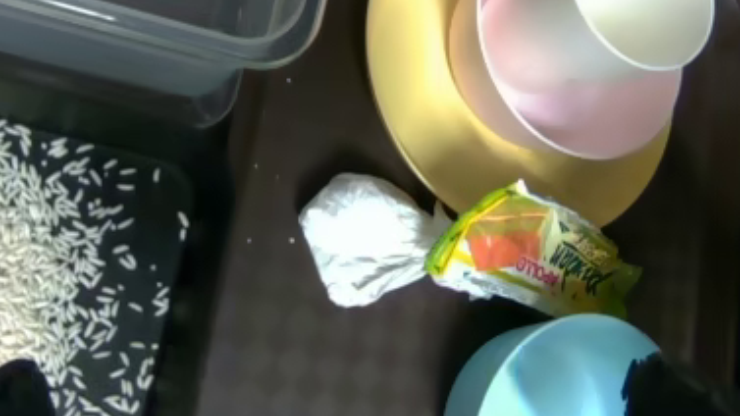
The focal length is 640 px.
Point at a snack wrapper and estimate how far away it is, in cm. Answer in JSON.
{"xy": [519, 252], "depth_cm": 28.6}
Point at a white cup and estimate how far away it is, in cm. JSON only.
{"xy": [597, 14], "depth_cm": 25.1}
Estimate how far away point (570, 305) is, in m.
0.302
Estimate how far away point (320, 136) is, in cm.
29.5
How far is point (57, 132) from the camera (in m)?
0.256
